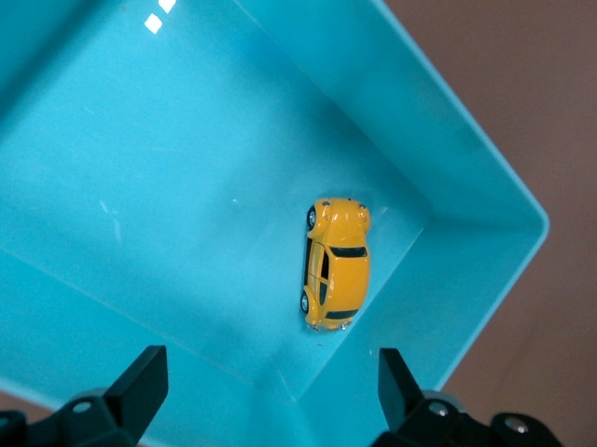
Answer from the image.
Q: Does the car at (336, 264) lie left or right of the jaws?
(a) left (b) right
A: (b)
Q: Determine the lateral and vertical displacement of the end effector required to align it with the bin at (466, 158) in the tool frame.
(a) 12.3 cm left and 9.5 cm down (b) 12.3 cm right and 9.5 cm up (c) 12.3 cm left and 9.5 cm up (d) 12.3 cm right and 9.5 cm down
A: (b)
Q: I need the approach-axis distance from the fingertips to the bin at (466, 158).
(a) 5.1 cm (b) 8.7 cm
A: (b)
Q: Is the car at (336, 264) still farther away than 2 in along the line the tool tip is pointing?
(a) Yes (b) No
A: (a)
